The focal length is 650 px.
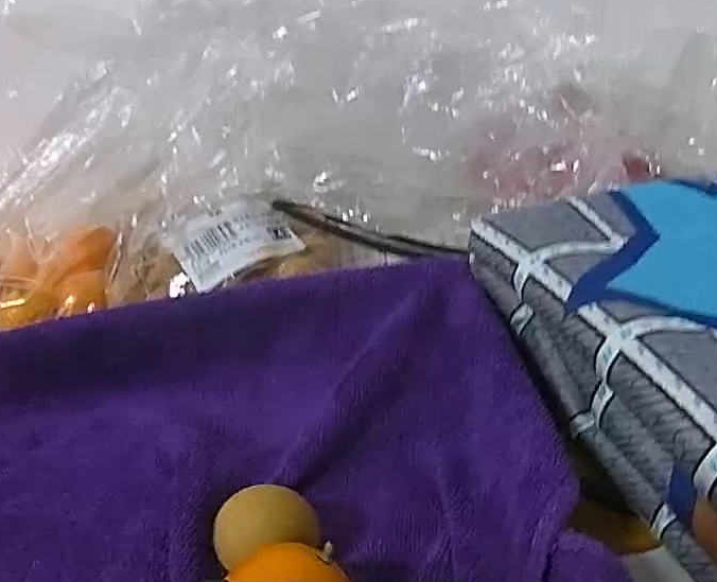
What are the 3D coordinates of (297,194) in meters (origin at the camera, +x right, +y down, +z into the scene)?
(-0.028, -0.045, 0.302)

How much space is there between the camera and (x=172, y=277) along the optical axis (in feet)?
0.930

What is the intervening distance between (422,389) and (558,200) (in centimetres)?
8.7

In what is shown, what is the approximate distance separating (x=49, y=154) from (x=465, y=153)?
231mm

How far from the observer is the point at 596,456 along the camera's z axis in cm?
18.2

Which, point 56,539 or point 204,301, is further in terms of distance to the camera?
point 204,301

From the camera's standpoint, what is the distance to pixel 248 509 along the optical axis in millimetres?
155

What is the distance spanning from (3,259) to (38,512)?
0.564 feet

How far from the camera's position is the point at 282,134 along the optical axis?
32.5cm

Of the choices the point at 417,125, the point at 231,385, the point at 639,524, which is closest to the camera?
the point at 639,524

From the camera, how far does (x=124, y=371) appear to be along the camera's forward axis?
0.795ft

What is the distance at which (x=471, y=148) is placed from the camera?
1.044 feet

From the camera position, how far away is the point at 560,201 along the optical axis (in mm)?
230

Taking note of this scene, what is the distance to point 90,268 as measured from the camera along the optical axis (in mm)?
313

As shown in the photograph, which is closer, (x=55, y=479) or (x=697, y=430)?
(x=697, y=430)

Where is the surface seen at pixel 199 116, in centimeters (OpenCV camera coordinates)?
(-8.2, -9.6, 33.4)

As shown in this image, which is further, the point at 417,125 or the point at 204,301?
the point at 417,125

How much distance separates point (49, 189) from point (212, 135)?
100mm

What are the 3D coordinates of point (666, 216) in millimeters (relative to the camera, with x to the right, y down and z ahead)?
(114, -32, 225)

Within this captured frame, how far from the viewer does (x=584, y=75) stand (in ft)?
1.070

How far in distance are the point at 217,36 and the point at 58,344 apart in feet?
0.632

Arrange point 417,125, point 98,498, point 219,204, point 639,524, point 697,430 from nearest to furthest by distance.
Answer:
1. point 697,430
2. point 639,524
3. point 98,498
4. point 219,204
5. point 417,125

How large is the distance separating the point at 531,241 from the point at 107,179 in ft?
0.774
